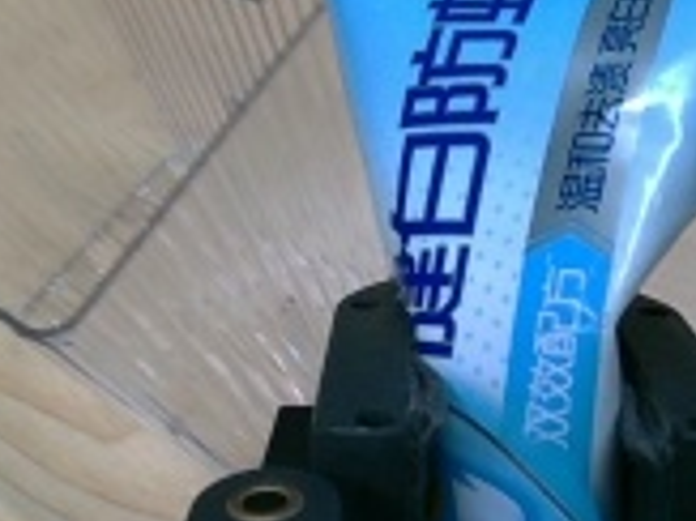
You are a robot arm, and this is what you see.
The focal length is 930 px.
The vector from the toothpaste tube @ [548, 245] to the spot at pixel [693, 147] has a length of 0.6 inches.
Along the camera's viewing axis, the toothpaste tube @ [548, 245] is 3.3 inches out.
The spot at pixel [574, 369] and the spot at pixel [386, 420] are 0.7 inches apart.
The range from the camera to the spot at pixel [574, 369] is 3.2 inches.
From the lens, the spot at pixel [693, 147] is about 3.2 inches away.
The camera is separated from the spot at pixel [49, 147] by 11.2 inches.
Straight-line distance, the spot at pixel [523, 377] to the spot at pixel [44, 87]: 8.7 inches.
